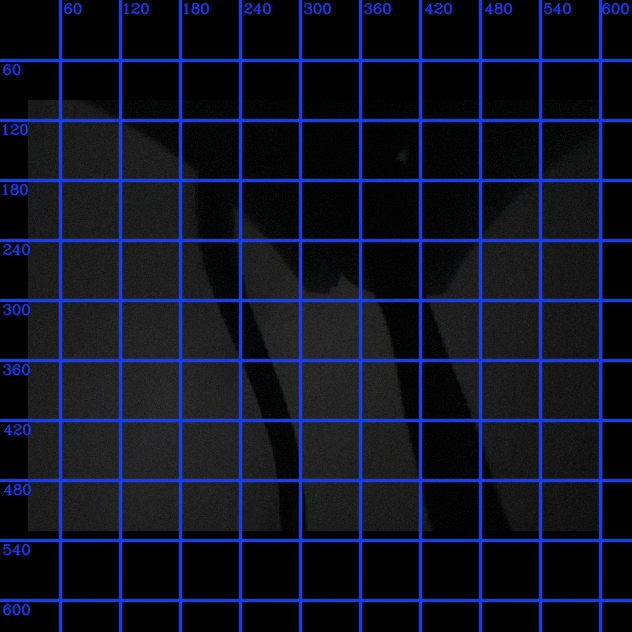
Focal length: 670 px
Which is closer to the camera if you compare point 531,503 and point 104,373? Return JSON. {"value": "point 104,373"}
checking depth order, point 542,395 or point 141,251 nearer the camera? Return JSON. {"value": "point 141,251"}
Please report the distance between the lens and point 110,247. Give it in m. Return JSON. {"value_m": 0.192}
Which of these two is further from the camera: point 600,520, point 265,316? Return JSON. {"value": "point 600,520"}
